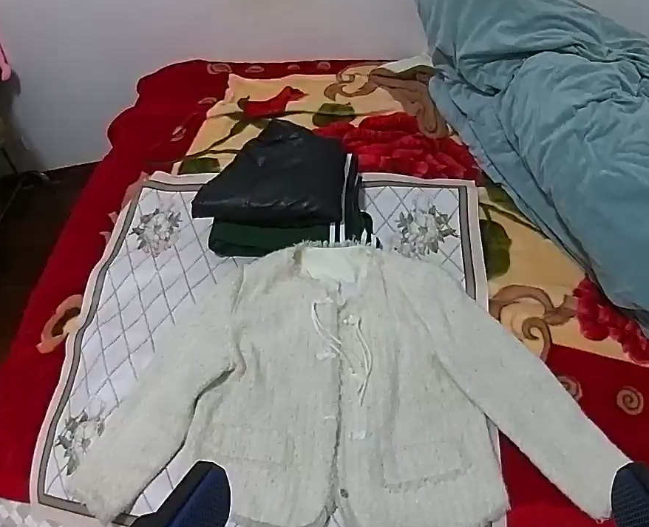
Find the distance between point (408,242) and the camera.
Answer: The camera is 78.6 cm from point (408,242).
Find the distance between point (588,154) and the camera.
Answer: The camera is 62.4 cm from point (588,154).
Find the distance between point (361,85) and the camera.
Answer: The camera is 114.0 cm from point (361,85).
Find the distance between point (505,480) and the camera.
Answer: The camera is 51.6 cm from point (505,480).
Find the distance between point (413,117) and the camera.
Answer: The camera is 101.8 cm from point (413,117).
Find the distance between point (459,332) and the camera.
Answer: The camera is 64.6 cm from point (459,332).
